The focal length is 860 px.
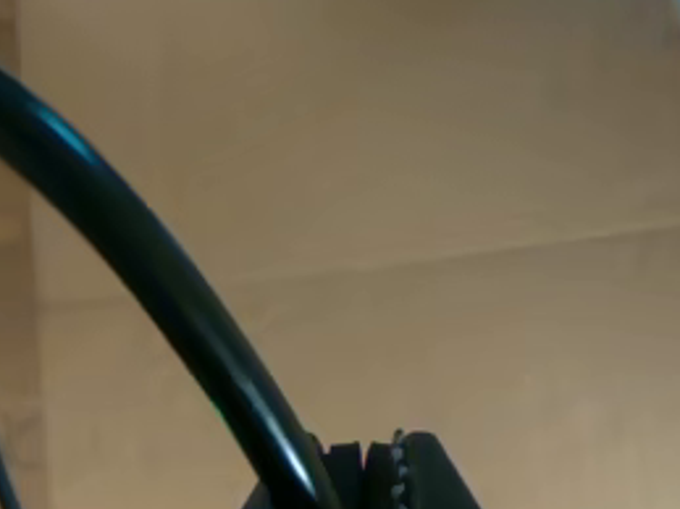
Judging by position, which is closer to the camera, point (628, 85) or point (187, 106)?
point (628, 85)

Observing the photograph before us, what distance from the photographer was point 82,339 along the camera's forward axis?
102.3 cm

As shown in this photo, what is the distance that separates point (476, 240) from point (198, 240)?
31.7 centimetres

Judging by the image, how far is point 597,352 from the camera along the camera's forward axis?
34.66 inches

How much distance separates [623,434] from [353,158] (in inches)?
15.82

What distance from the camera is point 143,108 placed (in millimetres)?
1000

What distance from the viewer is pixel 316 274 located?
3.117 feet

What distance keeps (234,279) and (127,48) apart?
0.30m

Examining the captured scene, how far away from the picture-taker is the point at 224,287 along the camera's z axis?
97.7 cm

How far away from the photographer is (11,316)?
978 mm

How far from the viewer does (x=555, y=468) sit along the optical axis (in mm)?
891

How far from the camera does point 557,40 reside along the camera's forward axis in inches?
34.74

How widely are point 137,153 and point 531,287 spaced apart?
0.47m

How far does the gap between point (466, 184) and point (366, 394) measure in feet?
0.82

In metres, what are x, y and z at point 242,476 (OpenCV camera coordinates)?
(-0.107, 0.244, 0.976)

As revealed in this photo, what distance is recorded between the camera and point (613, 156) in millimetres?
872

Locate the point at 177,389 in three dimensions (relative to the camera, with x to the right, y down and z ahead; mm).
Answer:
(-185, 152, 996)

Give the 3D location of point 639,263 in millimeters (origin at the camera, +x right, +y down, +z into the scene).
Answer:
(307, 8, 870)

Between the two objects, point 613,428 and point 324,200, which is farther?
point 324,200

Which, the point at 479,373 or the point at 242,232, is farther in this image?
the point at 242,232

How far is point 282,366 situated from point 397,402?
0.13 m
